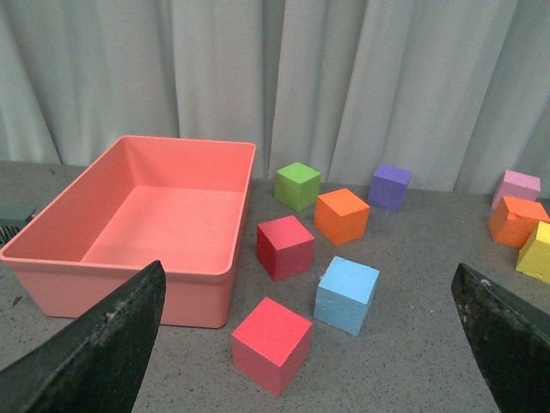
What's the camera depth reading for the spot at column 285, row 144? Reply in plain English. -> Looks like 67 cm.
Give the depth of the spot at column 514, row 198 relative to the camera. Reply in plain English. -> I'd say 59 cm.
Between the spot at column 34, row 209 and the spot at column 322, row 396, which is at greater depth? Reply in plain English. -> The spot at column 34, row 209 sits farther back.
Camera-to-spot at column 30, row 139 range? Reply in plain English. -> I'd estimate 70 cm.
